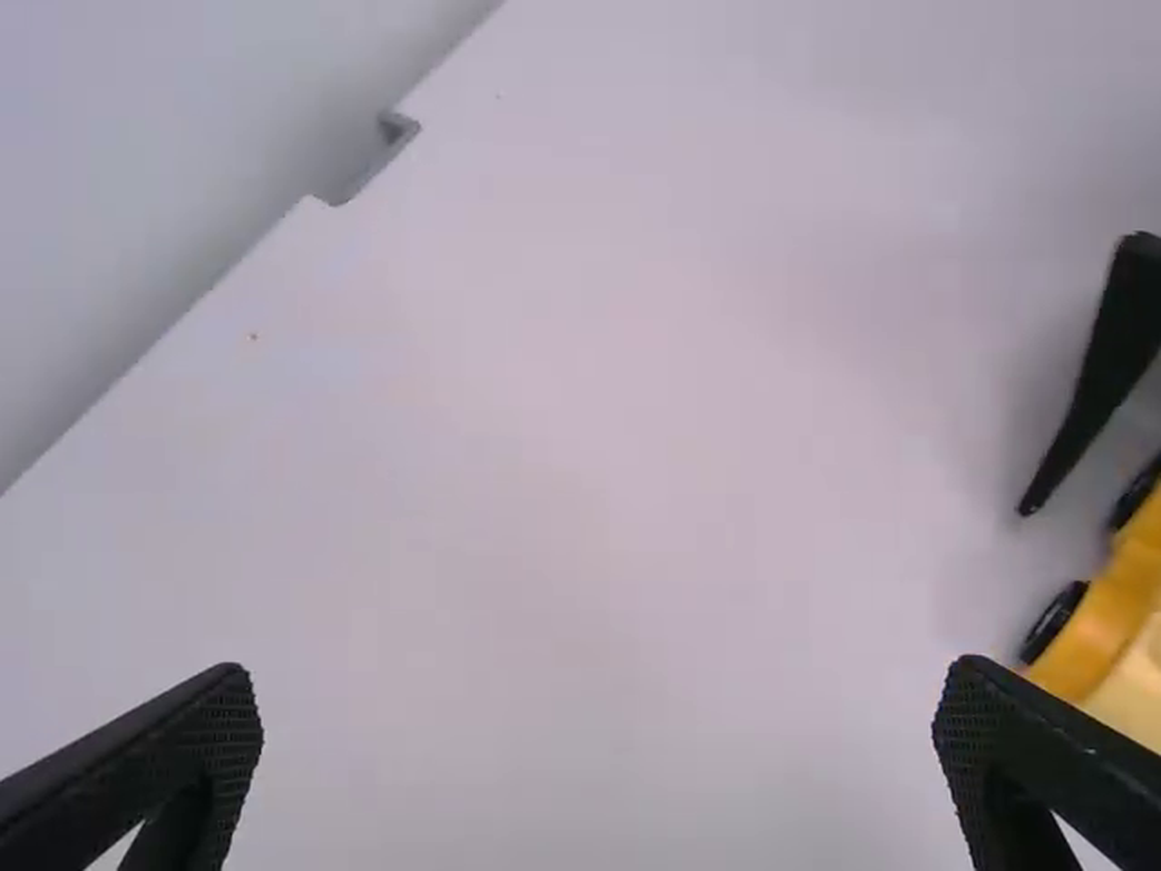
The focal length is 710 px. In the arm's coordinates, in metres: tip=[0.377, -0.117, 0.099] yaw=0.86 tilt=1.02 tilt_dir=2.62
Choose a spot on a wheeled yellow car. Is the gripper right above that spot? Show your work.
Wheeled yellow car: at (1111, 608)
Where the gripper would land: (738, 784)
Gap right in the picture ≈ 0.099 m
Gap up in the picture ≈ 0.034 m
Picture right, in the arm's axes = (cos(yaw), sin(yaw)) = (cos(0.86), sin(0.86)) = (0.652, 0.758)
Picture up, in the arm's axes = (-sin(yaw), cos(yaw)) = (-0.758, 0.652)
Move = gap right × picture right + gap up × picture up = 0.099 × (0.652, 0.758) + 0.034 × (-0.758, 0.652) = (0.039, 0.097) m
Goal = tip + move = (0.377, -0.117) + (0.039, 0.097) = (0.416, -0.020) m
Length of the move = √(0.039² + 0.097²) = 0.105 m
Lined up (within 0.02 m)? 0.105 ≥ 0.02, so no
